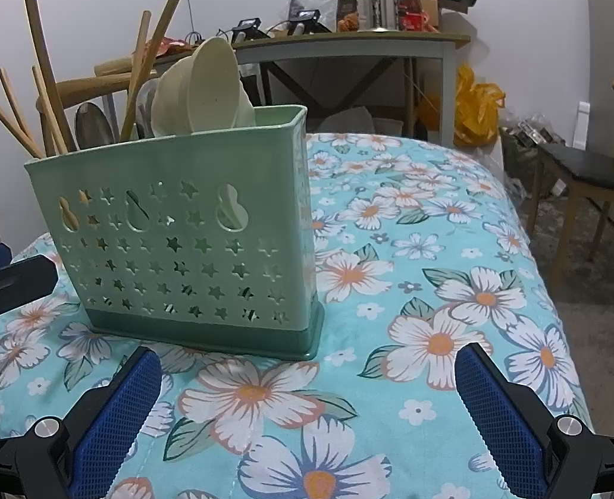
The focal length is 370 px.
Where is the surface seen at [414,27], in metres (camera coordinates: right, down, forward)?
(0.377, -0.779, 1.074)

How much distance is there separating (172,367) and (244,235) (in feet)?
0.326

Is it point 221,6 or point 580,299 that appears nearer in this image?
point 580,299

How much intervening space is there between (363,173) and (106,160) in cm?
36.7

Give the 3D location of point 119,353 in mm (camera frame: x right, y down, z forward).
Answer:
(-125, 69, 215)

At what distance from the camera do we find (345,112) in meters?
1.380

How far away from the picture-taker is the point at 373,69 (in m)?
1.576

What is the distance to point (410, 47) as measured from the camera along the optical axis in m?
0.708

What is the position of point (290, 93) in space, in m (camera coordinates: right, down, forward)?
(-0.093, -0.850, 1.869)

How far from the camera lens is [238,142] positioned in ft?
0.501

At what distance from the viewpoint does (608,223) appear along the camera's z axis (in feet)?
4.417

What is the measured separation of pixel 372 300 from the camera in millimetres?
254

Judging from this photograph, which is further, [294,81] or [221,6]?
[221,6]

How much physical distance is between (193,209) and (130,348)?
0.376 ft

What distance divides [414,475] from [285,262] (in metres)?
0.122

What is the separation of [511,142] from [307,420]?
1.761 metres

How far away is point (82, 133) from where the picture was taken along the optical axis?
171mm

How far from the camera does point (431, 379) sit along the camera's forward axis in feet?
0.607

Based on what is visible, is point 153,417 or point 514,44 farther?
point 514,44

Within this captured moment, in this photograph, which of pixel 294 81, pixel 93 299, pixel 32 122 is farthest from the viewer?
pixel 294 81

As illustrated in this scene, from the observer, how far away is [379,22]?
0.720 meters

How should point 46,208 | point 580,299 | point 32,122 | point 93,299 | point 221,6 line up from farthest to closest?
point 221,6
point 32,122
point 580,299
point 93,299
point 46,208

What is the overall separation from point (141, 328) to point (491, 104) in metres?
1.724
